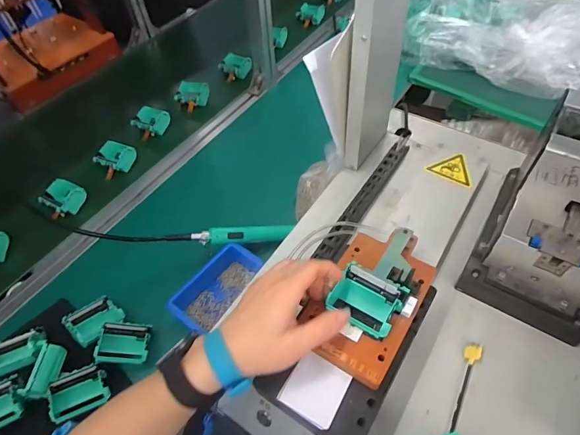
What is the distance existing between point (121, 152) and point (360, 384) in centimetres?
69.8

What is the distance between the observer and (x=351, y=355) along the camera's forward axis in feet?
1.186

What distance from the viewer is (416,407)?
41.6cm

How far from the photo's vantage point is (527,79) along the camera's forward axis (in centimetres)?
93.7

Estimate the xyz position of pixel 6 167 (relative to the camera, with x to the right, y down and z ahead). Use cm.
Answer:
(-73.6, -13.0, 100.8)

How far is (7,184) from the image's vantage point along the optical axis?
1.041 meters

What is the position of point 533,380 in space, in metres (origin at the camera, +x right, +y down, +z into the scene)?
(0.282, 0.190, 0.425)

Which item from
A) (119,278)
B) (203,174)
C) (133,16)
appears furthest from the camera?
(133,16)

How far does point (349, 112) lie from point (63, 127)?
0.875 metres

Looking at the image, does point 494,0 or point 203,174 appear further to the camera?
point 494,0

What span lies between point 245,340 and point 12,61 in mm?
1056

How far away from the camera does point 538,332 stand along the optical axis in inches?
18.25

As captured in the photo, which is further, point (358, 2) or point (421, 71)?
point (421, 71)

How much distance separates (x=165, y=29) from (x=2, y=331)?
1010 millimetres

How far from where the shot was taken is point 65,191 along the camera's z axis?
0.793 metres

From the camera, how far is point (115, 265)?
707mm

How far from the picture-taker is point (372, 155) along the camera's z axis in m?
0.661

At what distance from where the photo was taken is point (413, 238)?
448mm

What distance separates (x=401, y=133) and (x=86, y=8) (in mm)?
929

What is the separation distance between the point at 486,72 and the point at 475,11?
0.643 ft

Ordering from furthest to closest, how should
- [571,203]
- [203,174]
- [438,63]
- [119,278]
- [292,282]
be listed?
[438,63], [203,174], [119,278], [571,203], [292,282]

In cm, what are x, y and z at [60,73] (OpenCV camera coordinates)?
(-60.0, -37.6, 101.3)

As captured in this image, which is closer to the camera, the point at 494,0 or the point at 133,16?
the point at 494,0
